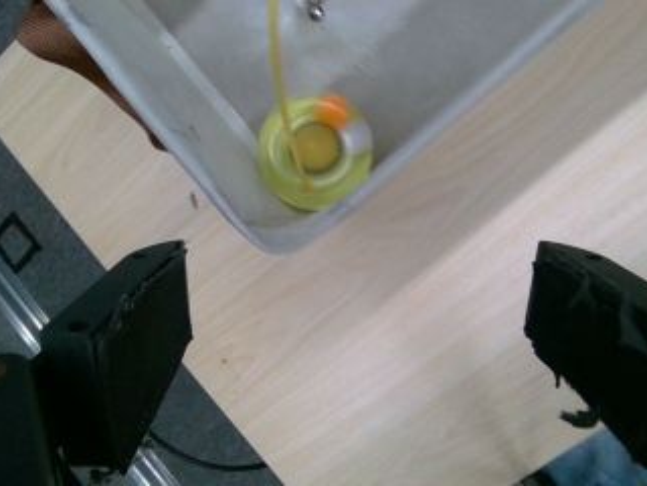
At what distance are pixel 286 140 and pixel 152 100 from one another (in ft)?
0.40

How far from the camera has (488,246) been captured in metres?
0.37

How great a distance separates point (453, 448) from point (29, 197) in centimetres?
115.6

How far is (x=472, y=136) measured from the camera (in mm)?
365

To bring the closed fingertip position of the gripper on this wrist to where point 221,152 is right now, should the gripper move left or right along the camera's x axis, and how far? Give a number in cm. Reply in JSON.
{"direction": "left", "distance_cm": 7.2}

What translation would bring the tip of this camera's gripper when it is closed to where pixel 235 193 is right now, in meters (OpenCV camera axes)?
(-0.054, -0.033, 0.113)

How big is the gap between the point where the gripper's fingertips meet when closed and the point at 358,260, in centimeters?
27.5

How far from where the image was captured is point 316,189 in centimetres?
31.6

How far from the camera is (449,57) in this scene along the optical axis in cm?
35.7

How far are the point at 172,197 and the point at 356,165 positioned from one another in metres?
0.18

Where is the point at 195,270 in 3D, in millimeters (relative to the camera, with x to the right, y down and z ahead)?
(-119, 25, 407)

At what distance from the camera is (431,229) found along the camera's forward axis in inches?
14.87

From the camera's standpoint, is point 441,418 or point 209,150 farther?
point 441,418

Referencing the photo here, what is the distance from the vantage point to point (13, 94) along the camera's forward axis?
0.41 meters

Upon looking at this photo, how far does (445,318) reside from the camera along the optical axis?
38.5cm

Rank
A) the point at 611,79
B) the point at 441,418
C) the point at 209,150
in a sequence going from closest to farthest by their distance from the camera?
the point at 209,150, the point at 611,79, the point at 441,418

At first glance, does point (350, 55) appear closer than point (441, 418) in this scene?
Yes

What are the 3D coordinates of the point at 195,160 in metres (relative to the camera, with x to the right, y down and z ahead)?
(-0.057, -0.036, 0.195)

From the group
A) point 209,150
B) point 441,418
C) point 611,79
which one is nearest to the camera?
point 209,150

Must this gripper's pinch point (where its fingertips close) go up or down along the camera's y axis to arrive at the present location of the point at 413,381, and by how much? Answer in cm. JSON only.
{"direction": "down", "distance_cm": 11.7}

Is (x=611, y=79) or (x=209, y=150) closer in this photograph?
(x=209, y=150)

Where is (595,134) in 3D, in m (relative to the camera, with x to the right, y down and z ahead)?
(0.220, -0.088, 0.354)

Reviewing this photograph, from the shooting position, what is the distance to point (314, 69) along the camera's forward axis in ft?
1.22

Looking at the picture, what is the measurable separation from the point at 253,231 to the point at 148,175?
24.9 cm

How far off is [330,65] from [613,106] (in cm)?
23.1

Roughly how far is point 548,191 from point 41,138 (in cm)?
45.9

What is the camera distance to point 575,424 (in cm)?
38.3
